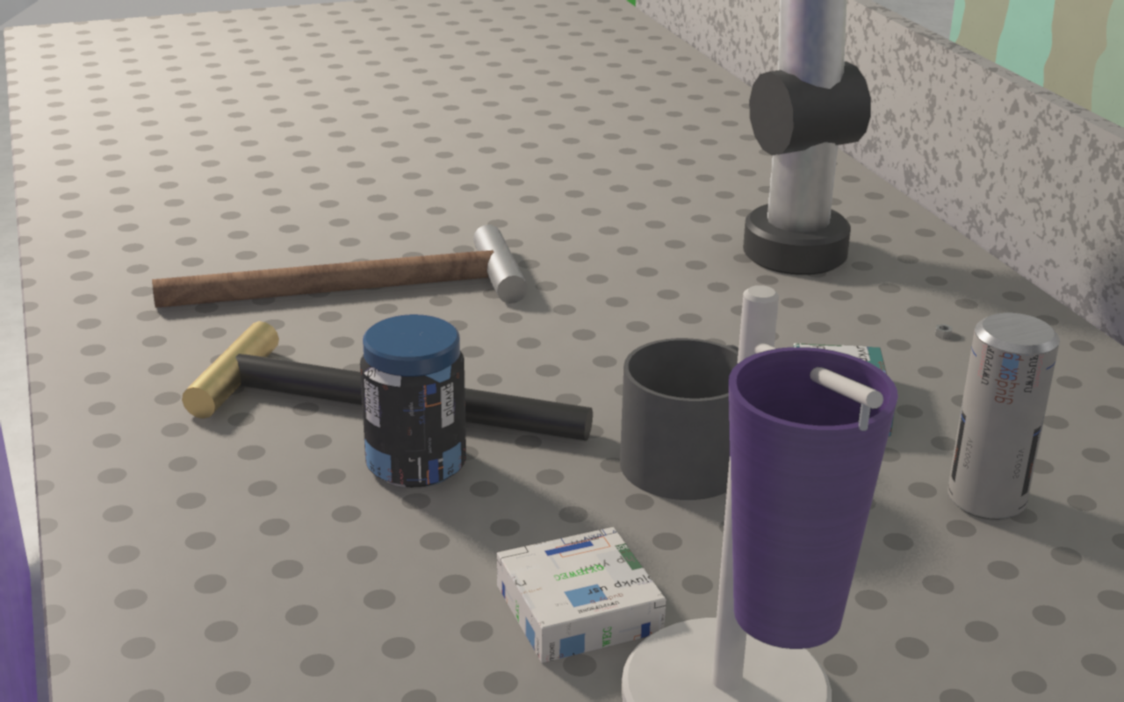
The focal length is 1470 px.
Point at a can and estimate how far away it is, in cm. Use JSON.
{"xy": [1002, 414], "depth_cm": 94.6}
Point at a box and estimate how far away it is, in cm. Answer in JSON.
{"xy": [580, 594], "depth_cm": 86.8}
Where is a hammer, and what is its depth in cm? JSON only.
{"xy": [345, 388], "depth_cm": 109.5}
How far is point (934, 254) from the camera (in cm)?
136.7
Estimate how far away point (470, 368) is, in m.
1.161
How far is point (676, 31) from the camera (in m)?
2.139
